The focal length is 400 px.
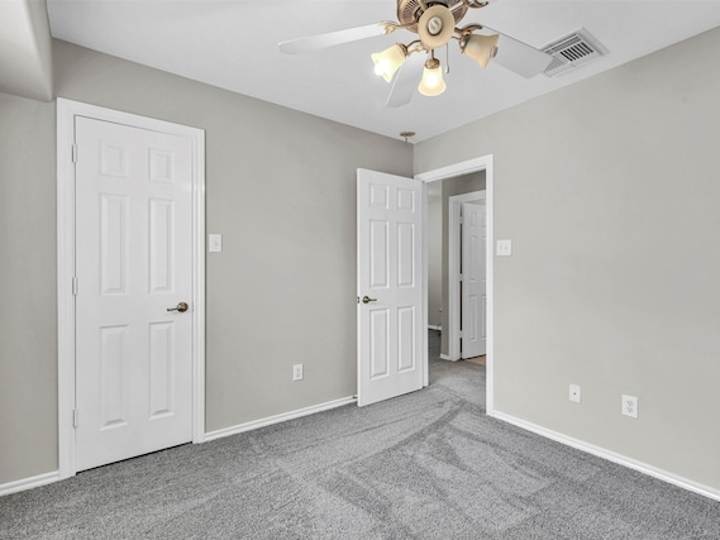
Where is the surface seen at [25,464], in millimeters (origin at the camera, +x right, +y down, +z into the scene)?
(-1759, 1028, 2136)

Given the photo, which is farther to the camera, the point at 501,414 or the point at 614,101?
the point at 501,414

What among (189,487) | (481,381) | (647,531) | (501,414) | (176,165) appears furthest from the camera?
(481,381)

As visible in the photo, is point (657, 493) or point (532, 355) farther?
point (532, 355)

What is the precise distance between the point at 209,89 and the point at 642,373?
3.25 m

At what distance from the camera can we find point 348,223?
11.2 ft

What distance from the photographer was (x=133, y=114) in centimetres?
243

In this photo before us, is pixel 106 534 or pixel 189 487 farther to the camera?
pixel 189 487

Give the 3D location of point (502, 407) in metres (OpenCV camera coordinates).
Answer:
(1.12, 1.07, 3.07)

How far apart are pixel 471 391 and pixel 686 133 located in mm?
2571

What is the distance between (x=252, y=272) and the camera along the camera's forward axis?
9.49ft

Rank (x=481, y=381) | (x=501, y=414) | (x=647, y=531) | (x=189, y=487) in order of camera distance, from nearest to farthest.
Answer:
(x=647, y=531)
(x=189, y=487)
(x=501, y=414)
(x=481, y=381)

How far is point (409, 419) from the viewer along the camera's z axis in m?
3.06

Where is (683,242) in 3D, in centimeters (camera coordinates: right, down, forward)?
(175, -15, 211)

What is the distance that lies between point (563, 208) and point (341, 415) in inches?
88.6

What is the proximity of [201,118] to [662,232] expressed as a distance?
2.91 meters

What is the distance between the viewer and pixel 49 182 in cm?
218

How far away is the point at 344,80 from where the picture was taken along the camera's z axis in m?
2.60

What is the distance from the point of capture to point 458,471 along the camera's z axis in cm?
228

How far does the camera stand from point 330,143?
331 cm

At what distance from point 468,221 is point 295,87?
3029 mm

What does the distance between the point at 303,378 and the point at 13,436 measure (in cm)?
171

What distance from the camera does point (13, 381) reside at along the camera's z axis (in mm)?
2112
